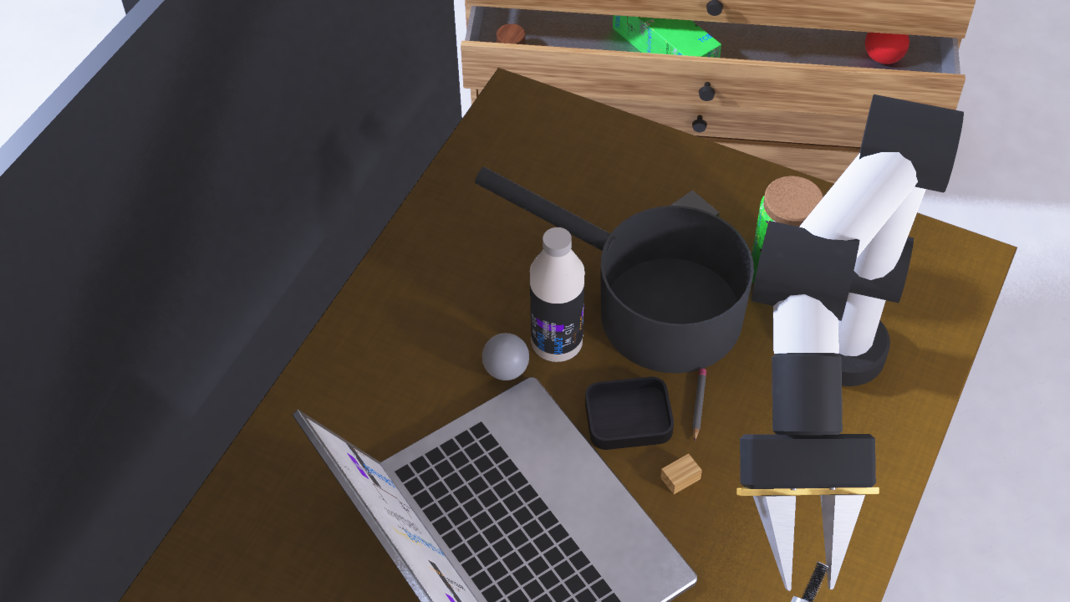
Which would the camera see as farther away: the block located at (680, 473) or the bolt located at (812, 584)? the block
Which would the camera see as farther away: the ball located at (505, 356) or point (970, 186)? point (970, 186)
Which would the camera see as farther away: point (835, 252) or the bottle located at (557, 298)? the bottle located at (557, 298)
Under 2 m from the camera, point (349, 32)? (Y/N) Y
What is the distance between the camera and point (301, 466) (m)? roughly 1.61 m
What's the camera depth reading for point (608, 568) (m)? roughly 1.52 m
